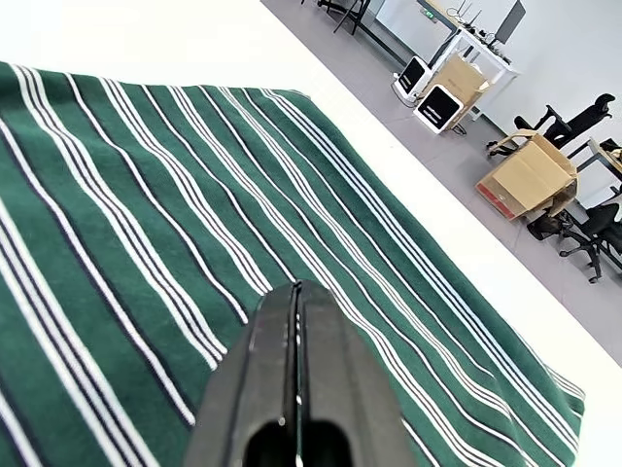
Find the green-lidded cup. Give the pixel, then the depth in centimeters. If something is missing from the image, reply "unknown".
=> unknown
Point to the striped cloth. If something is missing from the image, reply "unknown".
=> (146,224)
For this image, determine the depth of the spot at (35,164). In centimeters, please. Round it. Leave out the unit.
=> 14
